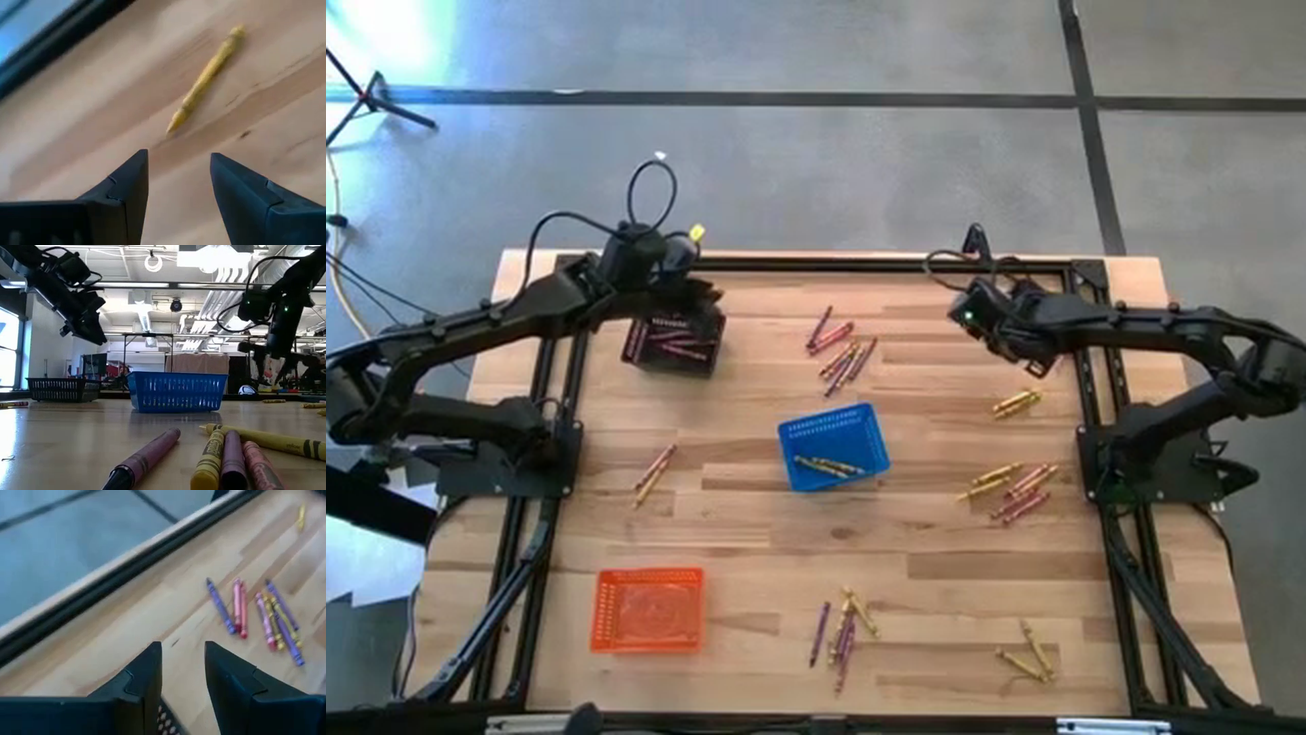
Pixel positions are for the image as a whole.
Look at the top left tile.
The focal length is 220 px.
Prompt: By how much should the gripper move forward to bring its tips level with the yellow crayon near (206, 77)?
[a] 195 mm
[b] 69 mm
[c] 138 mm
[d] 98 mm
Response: [b]

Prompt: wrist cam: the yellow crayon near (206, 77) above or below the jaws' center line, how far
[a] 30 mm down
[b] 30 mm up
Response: [b]

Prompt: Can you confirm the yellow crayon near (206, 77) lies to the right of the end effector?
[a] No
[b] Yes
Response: [b]

